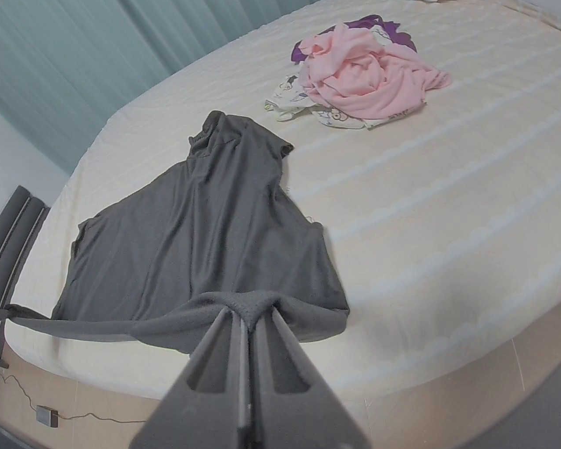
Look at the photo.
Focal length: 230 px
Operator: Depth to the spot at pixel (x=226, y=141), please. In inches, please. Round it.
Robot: The camera is 17in from the spot at pixel (x=226, y=141).
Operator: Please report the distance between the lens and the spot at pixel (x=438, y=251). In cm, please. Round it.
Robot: Roughly 22cm.
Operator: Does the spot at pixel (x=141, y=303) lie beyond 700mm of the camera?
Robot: no
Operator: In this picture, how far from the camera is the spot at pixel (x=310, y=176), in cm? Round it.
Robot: Close to 33cm.
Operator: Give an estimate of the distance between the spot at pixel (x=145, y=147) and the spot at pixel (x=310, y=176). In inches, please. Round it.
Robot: Roughly 22in.
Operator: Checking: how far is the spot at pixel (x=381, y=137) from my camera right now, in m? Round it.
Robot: I'd say 0.32m.
